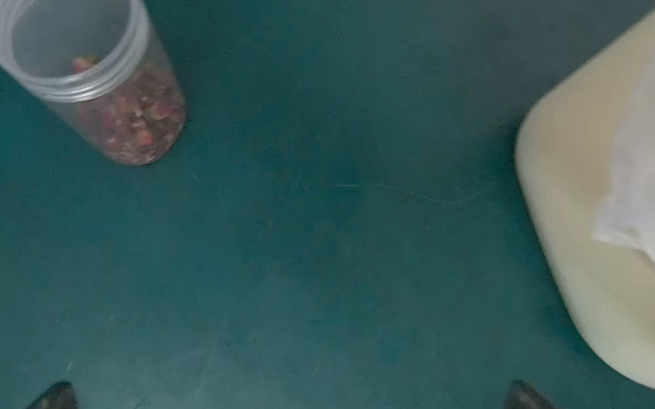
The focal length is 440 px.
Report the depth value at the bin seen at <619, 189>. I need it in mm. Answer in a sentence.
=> The bin seen at <619, 189> has a depth from the camera of 173 millimeters.
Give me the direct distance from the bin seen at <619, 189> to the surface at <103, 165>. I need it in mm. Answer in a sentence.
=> distance from the bin seen at <619, 189> to the surface at <103, 165> is roughly 277 millimeters
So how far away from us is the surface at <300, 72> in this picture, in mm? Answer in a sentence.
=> Seen from the camera, the surface at <300, 72> lies at a depth of 310 millimeters.
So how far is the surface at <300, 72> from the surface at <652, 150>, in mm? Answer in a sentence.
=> The vector from the surface at <300, 72> to the surface at <652, 150> has a length of 210 millimeters.
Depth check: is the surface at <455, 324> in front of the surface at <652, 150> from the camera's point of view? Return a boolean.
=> False
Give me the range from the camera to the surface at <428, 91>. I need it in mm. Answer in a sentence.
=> Relative to the camera, the surface at <428, 91> sits at a depth of 321 millimeters.
